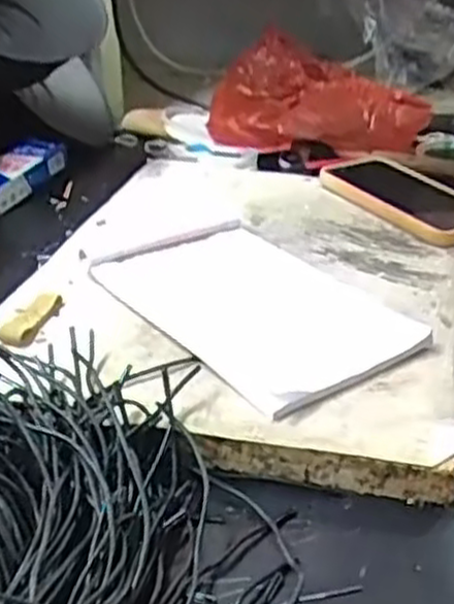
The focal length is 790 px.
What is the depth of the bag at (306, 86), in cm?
91.0
